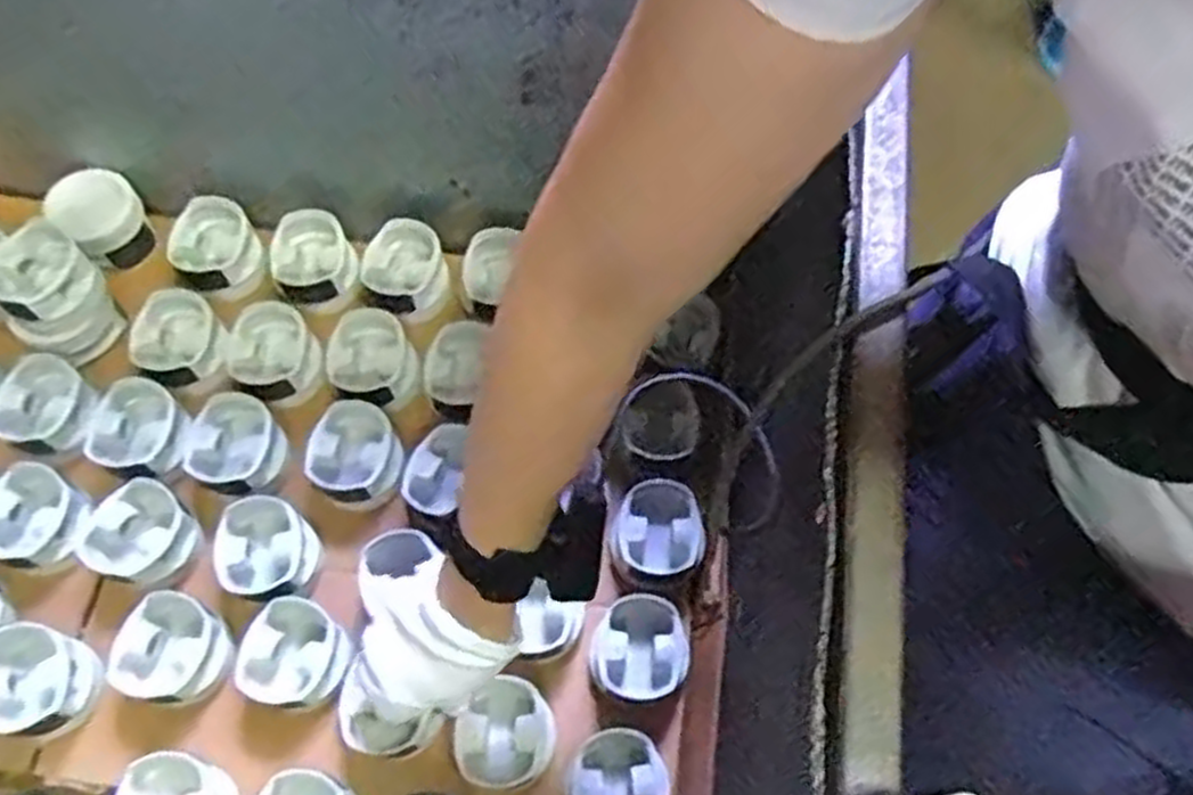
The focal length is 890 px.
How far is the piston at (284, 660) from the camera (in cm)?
66.3
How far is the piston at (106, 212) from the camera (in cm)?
77.5
